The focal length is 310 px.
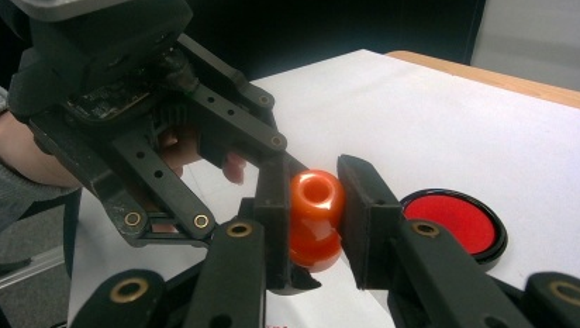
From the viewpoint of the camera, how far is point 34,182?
0.516 ft

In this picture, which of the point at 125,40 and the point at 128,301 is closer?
the point at 128,301

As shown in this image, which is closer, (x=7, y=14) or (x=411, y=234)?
(x=411, y=234)

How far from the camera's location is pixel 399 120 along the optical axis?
13.95 inches

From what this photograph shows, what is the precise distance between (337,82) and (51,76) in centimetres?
40.3

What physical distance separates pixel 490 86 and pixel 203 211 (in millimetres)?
433

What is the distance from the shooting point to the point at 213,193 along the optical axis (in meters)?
0.280

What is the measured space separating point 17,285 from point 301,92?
1.224 m

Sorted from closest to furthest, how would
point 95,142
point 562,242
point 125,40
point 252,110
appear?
point 125,40
point 95,142
point 252,110
point 562,242

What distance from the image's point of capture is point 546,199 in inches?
9.14

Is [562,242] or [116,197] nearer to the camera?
[116,197]

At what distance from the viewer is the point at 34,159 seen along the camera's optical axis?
145mm

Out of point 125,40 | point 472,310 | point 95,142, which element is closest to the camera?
point 472,310

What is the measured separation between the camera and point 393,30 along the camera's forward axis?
113.0 centimetres

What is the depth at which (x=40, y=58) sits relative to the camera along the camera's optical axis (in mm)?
111

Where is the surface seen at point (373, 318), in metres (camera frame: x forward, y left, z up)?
(0.172, -0.047, -0.087)

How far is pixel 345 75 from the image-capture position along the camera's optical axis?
19.21 inches

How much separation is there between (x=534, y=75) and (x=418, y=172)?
5.101 ft

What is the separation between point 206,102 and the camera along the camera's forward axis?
0.423 ft

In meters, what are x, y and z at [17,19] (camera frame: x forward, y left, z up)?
(0.089, 0.080, 0.043)

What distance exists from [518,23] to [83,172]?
1775 mm

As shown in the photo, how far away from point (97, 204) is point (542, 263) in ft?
1.147

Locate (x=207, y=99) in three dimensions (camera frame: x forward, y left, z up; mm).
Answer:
(131, 35, 28)
